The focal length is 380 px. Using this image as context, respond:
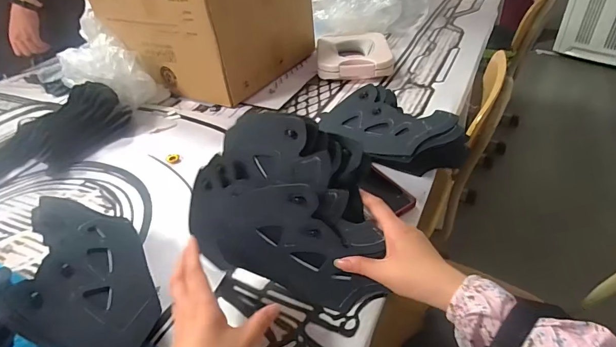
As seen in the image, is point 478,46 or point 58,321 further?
point 478,46

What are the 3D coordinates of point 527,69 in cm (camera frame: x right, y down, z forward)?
(120.4, -56.6, 202.5)

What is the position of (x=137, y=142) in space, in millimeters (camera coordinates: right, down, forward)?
(-307, -56, 698)

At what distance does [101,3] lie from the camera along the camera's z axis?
0.726m

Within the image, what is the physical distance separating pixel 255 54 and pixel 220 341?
21.69 inches

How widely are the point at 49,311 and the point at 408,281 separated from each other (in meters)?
0.344

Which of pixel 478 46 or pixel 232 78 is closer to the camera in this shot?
pixel 232 78

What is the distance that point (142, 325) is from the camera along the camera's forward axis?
39.7cm

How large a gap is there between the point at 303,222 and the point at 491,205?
48.50 inches

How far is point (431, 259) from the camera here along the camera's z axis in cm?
36.2

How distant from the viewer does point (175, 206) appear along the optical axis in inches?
22.78

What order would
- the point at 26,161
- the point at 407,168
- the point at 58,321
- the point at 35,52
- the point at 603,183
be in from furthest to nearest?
the point at 603,183
the point at 35,52
the point at 26,161
the point at 407,168
the point at 58,321

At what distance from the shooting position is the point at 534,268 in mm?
1189

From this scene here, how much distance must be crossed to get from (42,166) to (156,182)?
20.4 cm

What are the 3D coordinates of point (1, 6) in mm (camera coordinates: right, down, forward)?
(-723, -392, 942)

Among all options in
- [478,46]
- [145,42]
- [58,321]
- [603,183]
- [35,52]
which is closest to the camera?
[58,321]

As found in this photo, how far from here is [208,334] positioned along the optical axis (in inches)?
12.37

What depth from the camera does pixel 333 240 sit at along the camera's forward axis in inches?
15.88

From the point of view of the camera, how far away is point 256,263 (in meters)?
0.425

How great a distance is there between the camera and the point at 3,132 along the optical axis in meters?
0.756

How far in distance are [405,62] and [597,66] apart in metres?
1.534

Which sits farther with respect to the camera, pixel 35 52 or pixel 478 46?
pixel 35 52

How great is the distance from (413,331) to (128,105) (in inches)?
27.22
